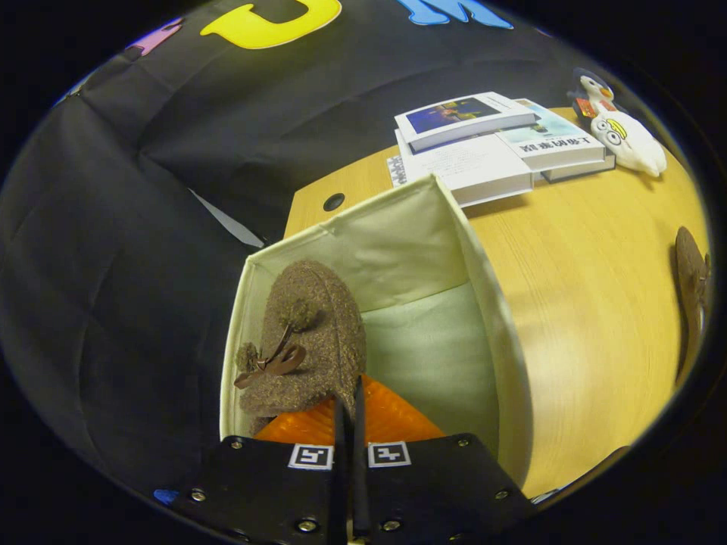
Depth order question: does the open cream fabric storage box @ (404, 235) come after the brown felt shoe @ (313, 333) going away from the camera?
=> yes
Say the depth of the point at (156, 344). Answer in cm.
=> 45.0
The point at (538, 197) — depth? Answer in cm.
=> 27.2
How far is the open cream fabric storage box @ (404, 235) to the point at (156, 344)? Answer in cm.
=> 66.6
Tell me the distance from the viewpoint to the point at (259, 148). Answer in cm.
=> 56.7
